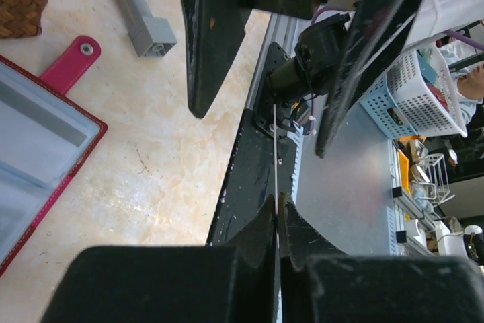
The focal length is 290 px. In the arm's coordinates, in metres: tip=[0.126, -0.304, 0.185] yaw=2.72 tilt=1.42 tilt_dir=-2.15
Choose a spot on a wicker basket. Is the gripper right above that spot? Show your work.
Wicker basket: pixel (13, 13)
Where the gripper would land: (135, 247)
Error right in the image ~ -0.137 m
Error up in the image ~ 0.137 m
Image right, in the arm's axes = (cos(yaw), sin(yaw)) = (cos(2.72), sin(2.72)) = (-0.912, 0.409)
Image up, in the arm's axes = (-sin(yaw), cos(yaw)) = (-0.409, -0.912)
Move = error right * image right + error up * image up = -0.137 * (-0.912, 0.409) + 0.137 * (-0.409, -0.912) = (0.069, -0.181) m
Goal = tip + move = (0.126, -0.304) + (0.069, -0.181) = (0.195, -0.485) m
Distance to move = sqrt(0.069**2 + (-0.181)**2) = 0.194 m
Lined up (within 0.02 m)? 0.194 >= 0.02, so no
